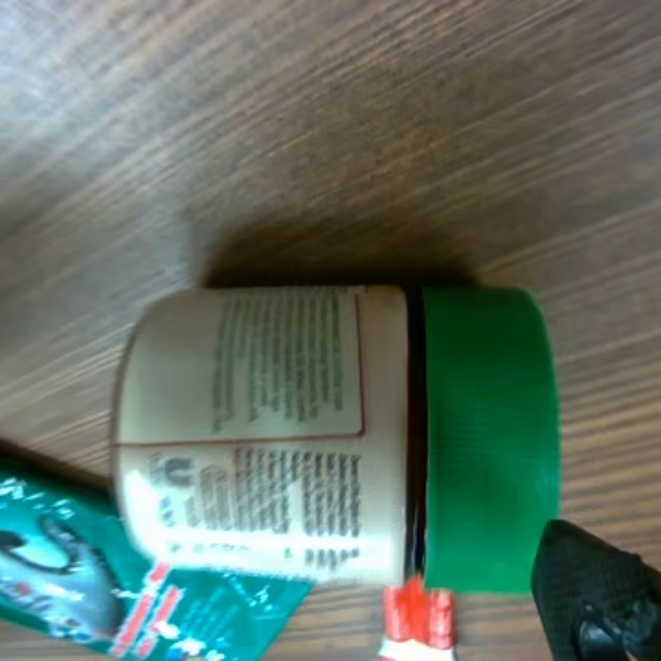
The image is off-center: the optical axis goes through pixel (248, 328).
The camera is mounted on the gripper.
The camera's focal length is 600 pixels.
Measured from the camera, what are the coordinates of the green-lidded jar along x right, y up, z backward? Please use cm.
(1.7, -1.7, -11.7)
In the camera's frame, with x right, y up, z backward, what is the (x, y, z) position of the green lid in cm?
(4.7, -3.2, -11.4)
